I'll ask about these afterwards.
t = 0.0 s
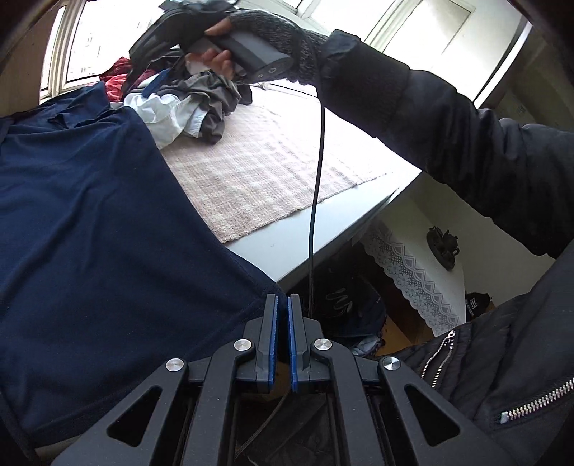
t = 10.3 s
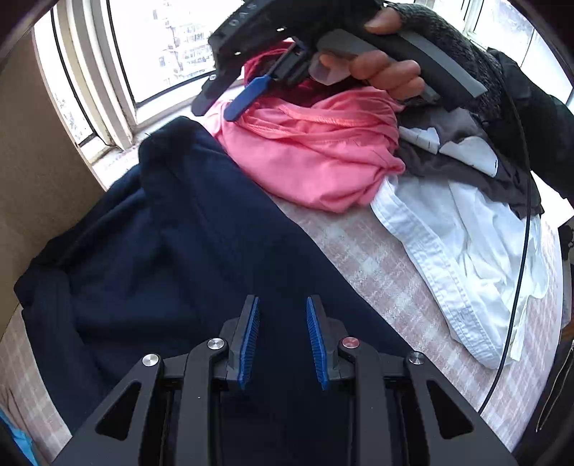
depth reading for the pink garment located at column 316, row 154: 162mm
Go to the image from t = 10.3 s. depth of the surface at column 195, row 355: 69mm
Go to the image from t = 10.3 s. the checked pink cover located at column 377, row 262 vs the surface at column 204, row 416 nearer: The surface at column 204, row 416
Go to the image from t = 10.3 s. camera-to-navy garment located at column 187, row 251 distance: 133mm
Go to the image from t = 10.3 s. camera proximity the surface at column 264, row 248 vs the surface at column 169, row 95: The surface at column 264, row 248
